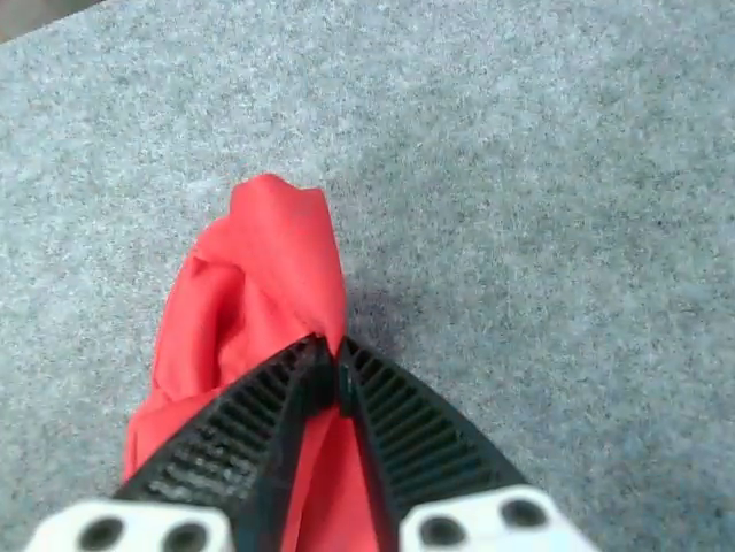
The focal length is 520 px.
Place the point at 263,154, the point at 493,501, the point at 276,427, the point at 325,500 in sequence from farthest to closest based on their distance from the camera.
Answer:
1. the point at 263,154
2. the point at 325,500
3. the point at 276,427
4. the point at 493,501

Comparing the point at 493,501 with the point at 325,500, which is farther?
the point at 325,500

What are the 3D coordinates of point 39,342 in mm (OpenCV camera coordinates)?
(-143, 33, 233)

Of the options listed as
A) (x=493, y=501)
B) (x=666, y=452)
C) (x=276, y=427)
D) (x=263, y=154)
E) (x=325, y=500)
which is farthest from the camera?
(x=263, y=154)

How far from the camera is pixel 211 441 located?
0.094 metres

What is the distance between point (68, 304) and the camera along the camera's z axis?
23.2 centimetres

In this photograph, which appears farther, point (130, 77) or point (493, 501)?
point (130, 77)

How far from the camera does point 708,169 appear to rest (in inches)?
7.81

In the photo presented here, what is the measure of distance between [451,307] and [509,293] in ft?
0.074

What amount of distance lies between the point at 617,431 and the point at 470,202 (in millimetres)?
101

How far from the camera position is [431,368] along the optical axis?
20.6 centimetres

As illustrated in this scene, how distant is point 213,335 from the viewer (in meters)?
0.164

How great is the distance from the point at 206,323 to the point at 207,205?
0.086 metres

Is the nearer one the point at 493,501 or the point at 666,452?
the point at 493,501

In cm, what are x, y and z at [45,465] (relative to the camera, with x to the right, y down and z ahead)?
(-13.6, 8.5, 22.5)

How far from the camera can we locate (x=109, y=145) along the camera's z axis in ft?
0.809

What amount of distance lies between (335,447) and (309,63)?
17.0cm

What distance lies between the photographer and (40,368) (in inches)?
9.11

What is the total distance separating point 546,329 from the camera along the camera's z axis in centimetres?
19.9

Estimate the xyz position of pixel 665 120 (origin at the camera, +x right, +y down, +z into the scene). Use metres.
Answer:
(0.119, -0.058, 0.205)

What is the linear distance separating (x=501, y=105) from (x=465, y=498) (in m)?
0.177

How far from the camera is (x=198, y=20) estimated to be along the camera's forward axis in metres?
0.250

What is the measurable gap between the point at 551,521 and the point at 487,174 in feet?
0.518
